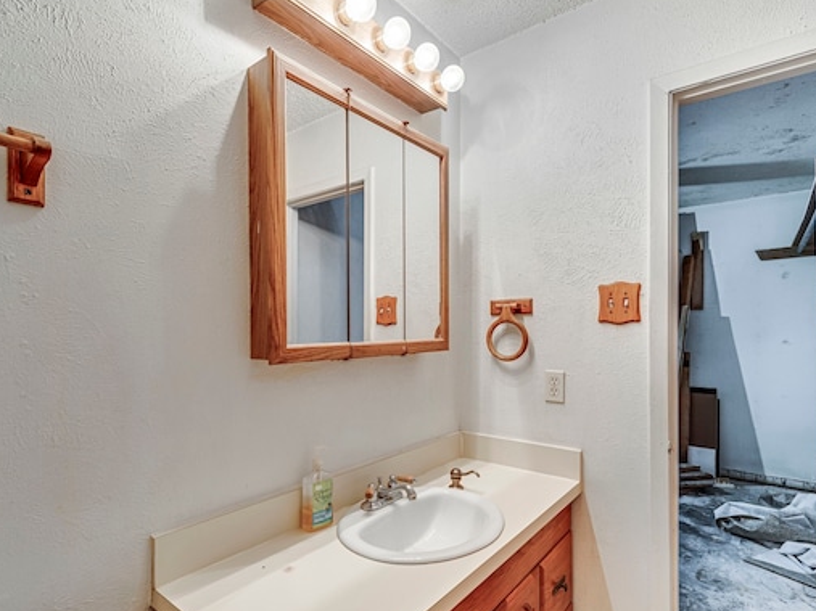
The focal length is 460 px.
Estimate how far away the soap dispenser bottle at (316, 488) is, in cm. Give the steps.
Edges: (316, 447), (316, 531)
Real size ≈ 21.0 cm
Size in the image = 531 - 447 = 84 px
Distance = focal length * real size / size in the image = 460 * 21.0 / 84 = 115.0 cm
